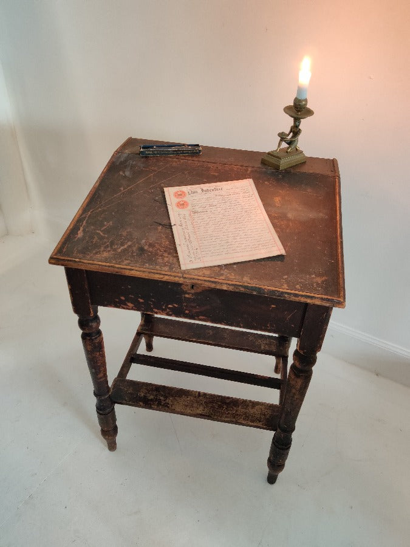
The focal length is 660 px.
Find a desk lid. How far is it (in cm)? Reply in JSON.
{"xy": [149, 235], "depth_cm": 149.1}
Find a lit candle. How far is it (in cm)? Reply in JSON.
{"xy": [304, 79], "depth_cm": 159.5}
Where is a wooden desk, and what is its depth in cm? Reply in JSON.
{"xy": [214, 294], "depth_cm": 145.0}
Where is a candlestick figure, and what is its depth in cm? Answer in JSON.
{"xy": [291, 139], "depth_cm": 171.5}
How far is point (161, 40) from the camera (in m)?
1.975
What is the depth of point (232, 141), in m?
2.049
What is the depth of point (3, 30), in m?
2.243
